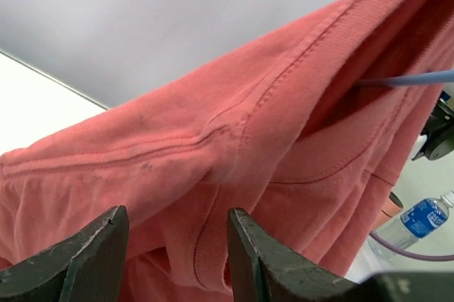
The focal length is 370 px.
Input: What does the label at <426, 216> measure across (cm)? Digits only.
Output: 7.6
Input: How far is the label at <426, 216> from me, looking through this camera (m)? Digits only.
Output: 0.753
